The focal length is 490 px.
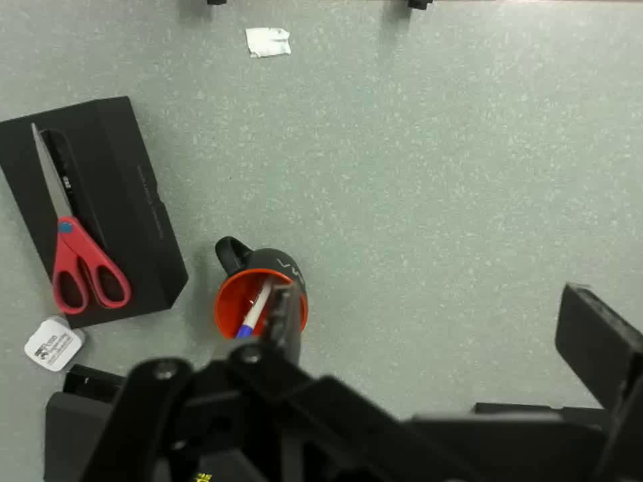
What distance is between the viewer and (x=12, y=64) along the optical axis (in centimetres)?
48.0

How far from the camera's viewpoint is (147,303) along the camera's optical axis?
475 millimetres

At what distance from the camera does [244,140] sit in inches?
19.82

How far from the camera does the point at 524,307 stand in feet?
1.844

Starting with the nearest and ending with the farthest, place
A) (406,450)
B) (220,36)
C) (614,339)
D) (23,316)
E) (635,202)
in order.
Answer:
(406,450)
(614,339)
(220,36)
(635,202)
(23,316)

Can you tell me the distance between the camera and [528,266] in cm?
54.7

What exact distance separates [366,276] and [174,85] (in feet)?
0.920

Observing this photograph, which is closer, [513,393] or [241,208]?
[241,208]

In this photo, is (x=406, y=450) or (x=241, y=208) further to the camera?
(x=241, y=208)

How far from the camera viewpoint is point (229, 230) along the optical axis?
533mm

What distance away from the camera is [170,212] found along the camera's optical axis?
1.729 ft

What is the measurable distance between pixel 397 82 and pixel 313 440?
17.68 inches

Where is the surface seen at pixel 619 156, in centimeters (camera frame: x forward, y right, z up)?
(51.0, 31.4, 8.9)

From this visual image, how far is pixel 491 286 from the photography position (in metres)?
0.554

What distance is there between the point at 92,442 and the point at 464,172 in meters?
0.506

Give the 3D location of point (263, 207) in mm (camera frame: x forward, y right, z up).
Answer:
(526, -62, 35)

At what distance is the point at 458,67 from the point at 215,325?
38.2 cm

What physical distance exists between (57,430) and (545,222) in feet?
1.914

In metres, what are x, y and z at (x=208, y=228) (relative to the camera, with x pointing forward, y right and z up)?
(0.532, -0.121, 0.013)

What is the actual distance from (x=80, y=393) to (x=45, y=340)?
0.074 meters

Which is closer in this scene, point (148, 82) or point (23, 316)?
point (148, 82)

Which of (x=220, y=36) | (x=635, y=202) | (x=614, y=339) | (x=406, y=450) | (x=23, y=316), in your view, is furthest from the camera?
(x=23, y=316)

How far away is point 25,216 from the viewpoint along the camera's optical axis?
1.465 feet
